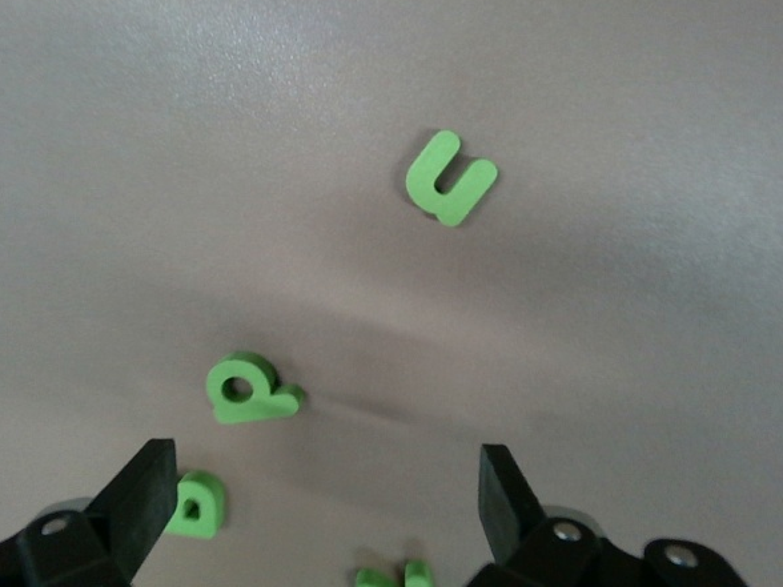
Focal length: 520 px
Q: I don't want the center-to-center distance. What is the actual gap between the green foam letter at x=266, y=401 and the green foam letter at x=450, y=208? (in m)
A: 0.077
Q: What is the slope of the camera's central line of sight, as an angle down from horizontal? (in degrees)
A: 74
